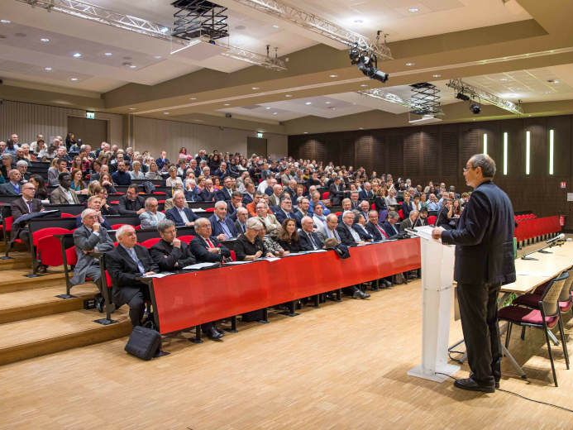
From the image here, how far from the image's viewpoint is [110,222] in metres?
6.18

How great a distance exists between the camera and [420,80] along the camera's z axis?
35.7 ft

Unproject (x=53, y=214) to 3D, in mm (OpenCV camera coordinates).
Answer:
(-2812, -5, 5904)

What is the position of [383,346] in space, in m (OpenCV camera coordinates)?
(0.85, 1.16, 4.38)

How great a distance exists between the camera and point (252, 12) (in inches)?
284

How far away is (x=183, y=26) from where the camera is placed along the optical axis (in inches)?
320

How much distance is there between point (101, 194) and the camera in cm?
663

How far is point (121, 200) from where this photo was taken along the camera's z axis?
7.38 metres

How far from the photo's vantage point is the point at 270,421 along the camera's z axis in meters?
2.91

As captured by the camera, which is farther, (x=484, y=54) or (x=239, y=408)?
(x=484, y=54)

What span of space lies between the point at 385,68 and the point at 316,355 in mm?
7010

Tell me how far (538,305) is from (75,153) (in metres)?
10.4

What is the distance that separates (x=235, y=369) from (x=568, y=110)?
14599mm

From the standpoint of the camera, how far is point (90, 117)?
14.7 metres

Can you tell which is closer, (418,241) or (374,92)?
(418,241)

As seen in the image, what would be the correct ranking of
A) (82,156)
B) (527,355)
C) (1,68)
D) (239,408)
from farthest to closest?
1. (1,68)
2. (82,156)
3. (527,355)
4. (239,408)

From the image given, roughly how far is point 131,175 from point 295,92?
15.6 ft

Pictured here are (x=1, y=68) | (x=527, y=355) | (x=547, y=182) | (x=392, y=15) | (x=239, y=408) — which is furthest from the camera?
(x=547, y=182)

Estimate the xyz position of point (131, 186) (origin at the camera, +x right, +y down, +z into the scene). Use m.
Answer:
(-2.31, -0.43, 7.33)

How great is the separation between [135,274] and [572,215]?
591 inches

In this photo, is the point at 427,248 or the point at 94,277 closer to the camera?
the point at 427,248

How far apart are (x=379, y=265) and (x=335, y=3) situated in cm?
404

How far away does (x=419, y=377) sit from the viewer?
11.8 feet
